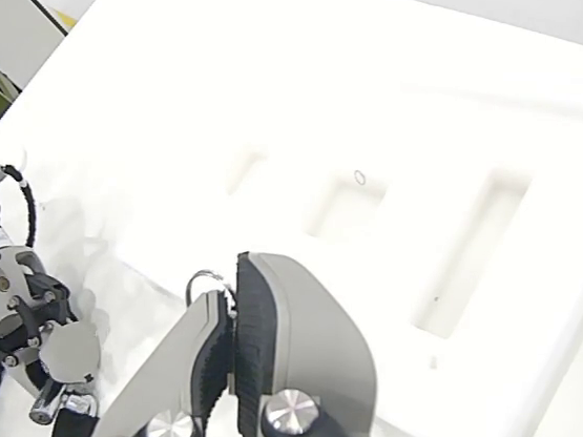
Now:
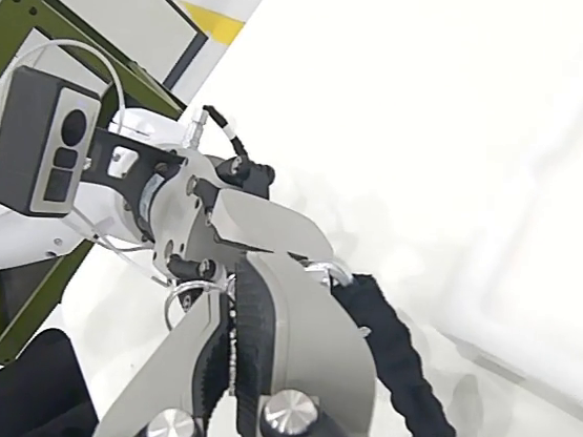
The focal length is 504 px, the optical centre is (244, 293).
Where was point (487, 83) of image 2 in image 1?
[198, 105]
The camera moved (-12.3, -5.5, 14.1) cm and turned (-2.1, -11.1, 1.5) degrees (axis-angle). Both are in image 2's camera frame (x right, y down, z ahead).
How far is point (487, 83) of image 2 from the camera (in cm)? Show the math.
Same point in image 1: (198, 105)
Lens distortion: too large to triangulate
Estimated depth ~ 33.4 cm
